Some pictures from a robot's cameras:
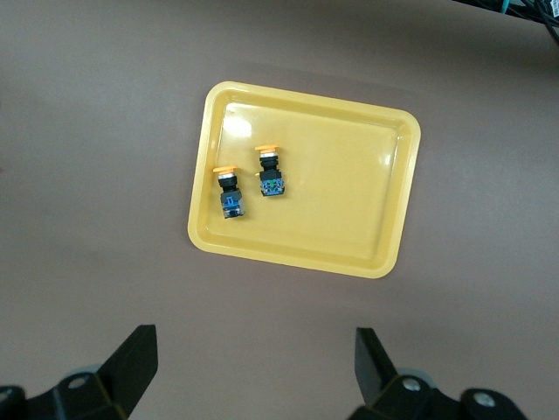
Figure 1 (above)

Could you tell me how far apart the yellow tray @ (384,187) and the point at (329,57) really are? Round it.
About 23 cm.

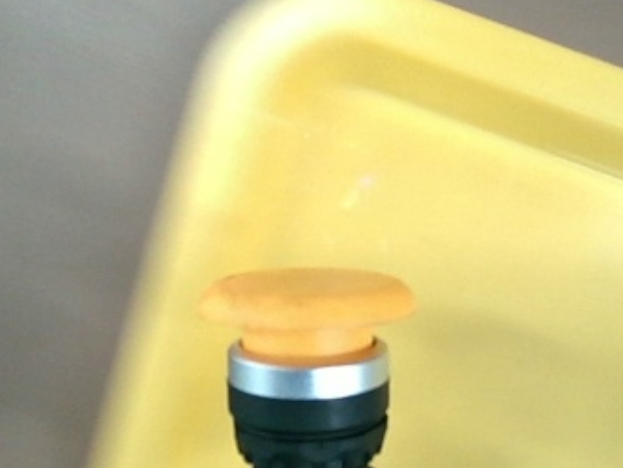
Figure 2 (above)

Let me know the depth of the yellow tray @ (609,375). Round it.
22 cm, roughly.

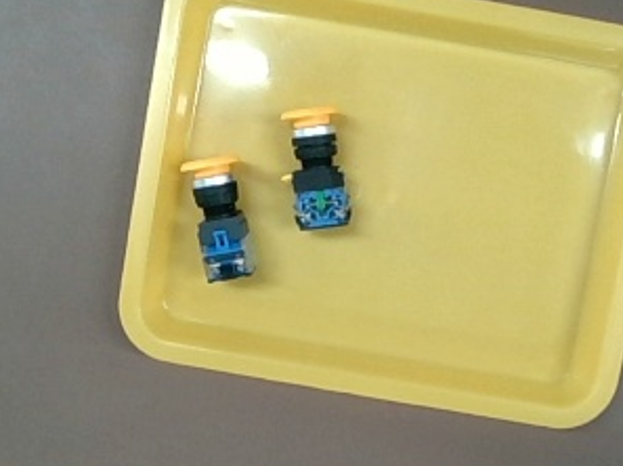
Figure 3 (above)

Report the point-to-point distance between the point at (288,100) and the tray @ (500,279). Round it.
approx 19 cm

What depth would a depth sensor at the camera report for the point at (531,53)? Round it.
It's roughly 54 cm from the lens.

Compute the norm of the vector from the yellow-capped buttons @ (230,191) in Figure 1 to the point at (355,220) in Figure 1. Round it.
21 cm or so.

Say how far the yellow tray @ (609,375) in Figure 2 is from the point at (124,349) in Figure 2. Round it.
15 cm or so.

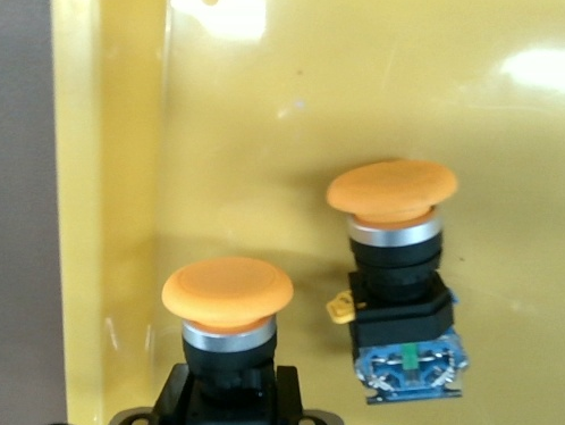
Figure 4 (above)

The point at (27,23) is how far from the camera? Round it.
I'd estimate 15 cm.

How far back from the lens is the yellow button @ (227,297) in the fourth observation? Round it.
Looks like 14 cm.

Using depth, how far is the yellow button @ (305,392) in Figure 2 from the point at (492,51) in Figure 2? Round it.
About 11 cm apart.

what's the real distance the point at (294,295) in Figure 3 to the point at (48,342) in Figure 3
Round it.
Somewhere around 18 cm.

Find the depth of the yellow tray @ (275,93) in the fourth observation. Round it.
Around 15 cm.

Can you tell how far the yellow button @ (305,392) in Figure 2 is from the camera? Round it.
About 12 cm from the camera.

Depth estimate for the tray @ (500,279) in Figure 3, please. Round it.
The tray @ (500,279) in Figure 3 sits about 55 cm away.

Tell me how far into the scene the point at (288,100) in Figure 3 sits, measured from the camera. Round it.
It's roughly 55 cm from the lens.

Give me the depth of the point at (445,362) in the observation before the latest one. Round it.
Its depth is about 56 cm.

